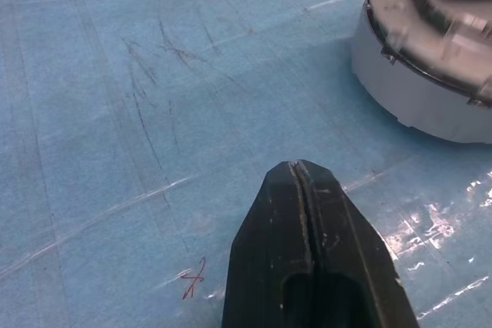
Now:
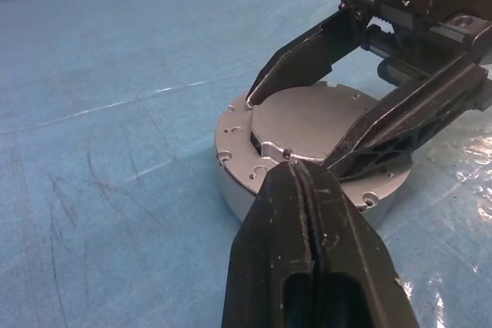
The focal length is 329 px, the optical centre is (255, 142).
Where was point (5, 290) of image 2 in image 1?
[98, 133]
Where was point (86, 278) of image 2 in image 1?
[173, 130]
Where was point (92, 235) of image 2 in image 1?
[175, 94]
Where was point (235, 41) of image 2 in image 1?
out of view
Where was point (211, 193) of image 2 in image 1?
[292, 65]
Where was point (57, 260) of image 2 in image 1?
[142, 113]
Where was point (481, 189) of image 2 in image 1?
out of view
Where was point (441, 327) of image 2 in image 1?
out of view
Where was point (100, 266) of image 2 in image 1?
[186, 121]
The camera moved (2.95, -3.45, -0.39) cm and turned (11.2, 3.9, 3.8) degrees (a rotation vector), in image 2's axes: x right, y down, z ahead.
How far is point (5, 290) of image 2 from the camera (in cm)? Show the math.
Match in image 1: (98, 133)
Lens distortion: small
Corrected for the turn = (98, 133) rotated by (-11.2, -3.9, -3.8) degrees = (68, 211)
Parallax in y = 211 - 290 = -79 px
Pixels from centre = 211 - 142 = 69 px
Depth = (focal length · move down - pixels from centre · move ahead) / parallax = (329 · (-3.45) - 69 · (-0.39)) / (-79) = (-1135.05 - (-26.91)) / (-79) = -1108.14 / (-79) = 14.0 cm
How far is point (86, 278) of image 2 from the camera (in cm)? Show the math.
Match in image 1: (173, 130)
Lens distortion: small
Corrected for the turn = (173, 130) rotated by (-11.2, -3.9, -3.8) degrees = (149, 202)
Parallax in y = 202 - 278 = -76 px
Pixels from centre = 202 - 142 = 60 px
Depth = (focal length · move down - pixels from centre · move ahead) / parallax = (329 · (-3.45) - 60 · (-0.39)) / (-76) = (-1135.05 - (-23.4)) / (-76) = -1111.65 / (-76) = 14.6 cm
